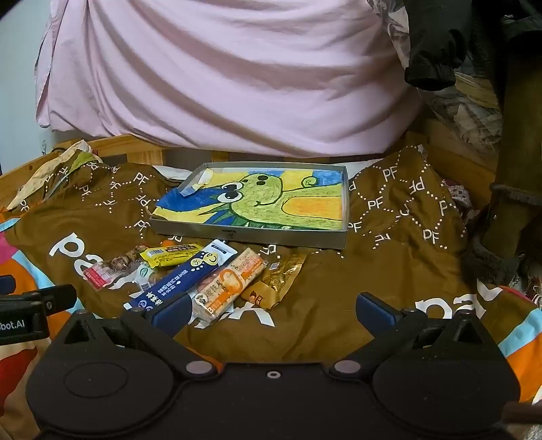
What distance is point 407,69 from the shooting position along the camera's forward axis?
280 millimetres

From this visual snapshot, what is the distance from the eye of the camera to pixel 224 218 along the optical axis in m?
0.468

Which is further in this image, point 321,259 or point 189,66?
point 189,66

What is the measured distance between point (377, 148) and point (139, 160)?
641 mm

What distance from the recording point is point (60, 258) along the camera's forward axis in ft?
0.987

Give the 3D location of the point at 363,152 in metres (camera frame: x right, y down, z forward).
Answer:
(0.220, -0.202, 0.573)

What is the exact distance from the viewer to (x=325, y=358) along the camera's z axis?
0.693 feet

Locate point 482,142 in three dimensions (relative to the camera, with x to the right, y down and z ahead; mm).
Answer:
(364, -160, 308)

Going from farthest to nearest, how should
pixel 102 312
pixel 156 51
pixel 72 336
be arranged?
pixel 156 51 > pixel 102 312 > pixel 72 336

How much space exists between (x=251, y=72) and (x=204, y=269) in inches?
19.14

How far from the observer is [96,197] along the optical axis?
18.19 inches

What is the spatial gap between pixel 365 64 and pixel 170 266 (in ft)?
2.068

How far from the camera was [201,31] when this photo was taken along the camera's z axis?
0.460 metres

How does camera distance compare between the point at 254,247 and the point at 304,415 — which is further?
the point at 254,247

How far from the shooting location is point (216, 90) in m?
0.535

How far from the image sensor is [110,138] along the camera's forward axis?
1.943 feet

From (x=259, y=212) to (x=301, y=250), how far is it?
0.129 metres

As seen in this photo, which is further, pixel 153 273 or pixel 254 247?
pixel 254 247

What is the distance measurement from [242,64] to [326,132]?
0.268 meters

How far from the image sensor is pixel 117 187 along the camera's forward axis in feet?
1.654

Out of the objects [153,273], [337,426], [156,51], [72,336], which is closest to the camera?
[337,426]

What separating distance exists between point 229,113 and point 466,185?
0.539 metres

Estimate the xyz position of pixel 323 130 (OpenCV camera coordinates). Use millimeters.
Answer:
(118, -251, 569)
